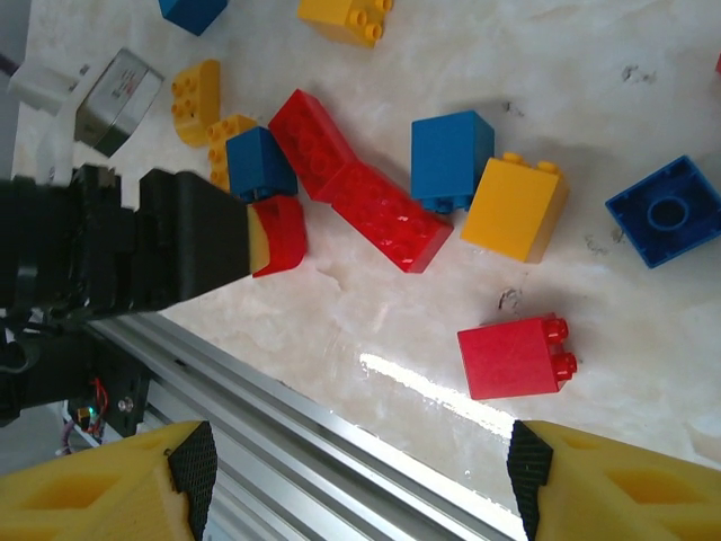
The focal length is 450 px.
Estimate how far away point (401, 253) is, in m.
0.232
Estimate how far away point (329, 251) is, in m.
0.283
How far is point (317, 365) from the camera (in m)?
0.289
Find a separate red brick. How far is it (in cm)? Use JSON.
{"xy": [513, 358], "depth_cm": 19.0}
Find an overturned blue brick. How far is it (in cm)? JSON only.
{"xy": [667, 211], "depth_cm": 17.0}
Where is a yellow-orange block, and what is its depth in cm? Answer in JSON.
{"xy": [516, 209], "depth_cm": 18.9}
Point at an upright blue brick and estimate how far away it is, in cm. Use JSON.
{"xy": [451, 158], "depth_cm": 20.6}
